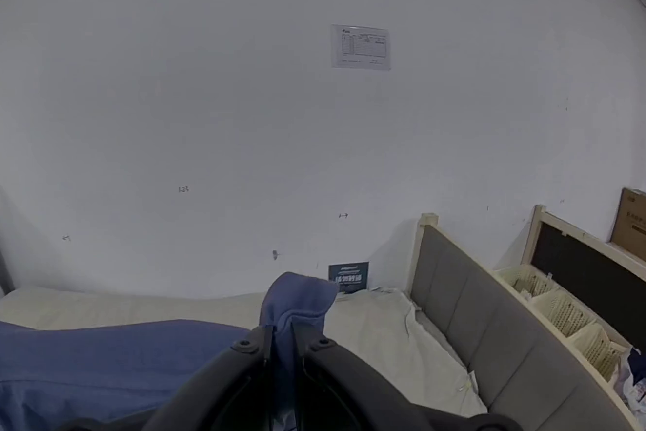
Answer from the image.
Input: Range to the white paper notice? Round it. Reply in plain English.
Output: It's about 34in away.
